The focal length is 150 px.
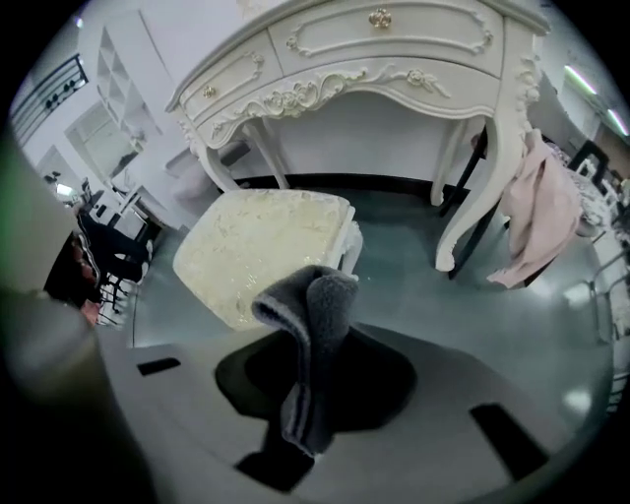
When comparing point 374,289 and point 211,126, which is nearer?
point 211,126

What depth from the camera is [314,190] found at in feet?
3.143

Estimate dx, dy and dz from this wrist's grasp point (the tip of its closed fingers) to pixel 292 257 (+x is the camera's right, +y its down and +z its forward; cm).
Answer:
(-2.7, -4.1, 8.1)

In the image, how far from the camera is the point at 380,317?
0.493m

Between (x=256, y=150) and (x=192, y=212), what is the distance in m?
0.672

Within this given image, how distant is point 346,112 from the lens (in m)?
0.522

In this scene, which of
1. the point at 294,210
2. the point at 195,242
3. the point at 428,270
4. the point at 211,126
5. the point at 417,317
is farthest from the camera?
the point at 428,270

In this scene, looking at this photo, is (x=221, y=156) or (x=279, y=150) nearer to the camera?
(x=221, y=156)

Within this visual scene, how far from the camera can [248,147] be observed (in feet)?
2.469

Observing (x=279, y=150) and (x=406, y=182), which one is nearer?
(x=406, y=182)

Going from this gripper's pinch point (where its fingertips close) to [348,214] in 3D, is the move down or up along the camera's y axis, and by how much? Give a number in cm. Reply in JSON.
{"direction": "up", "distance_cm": 10.8}

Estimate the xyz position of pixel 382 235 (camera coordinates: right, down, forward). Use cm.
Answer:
(29.2, -5.7, 65.9)

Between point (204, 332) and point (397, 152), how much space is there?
137.4 cm

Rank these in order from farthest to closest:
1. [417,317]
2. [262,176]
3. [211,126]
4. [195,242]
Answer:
1. [262,176]
2. [417,317]
3. [211,126]
4. [195,242]

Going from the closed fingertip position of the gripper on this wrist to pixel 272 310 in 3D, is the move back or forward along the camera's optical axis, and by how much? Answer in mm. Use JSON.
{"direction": "back", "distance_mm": 36}

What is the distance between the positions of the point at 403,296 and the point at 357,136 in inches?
29.08

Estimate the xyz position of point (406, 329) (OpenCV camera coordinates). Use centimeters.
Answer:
(30.7, 29.0, 44.7)

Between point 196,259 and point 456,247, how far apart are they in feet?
2.850

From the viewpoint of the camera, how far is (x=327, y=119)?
1.891ft

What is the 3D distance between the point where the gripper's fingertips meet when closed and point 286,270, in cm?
8.5

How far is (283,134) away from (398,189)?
0.720 m

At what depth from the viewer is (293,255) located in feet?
0.620

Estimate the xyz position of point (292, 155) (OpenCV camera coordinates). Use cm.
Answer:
(-16.3, -56.4, 80.9)

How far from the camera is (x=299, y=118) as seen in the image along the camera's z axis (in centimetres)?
60.7

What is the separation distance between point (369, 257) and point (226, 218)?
546 millimetres

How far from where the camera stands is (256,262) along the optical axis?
0.640 ft

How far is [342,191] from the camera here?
34.56 inches
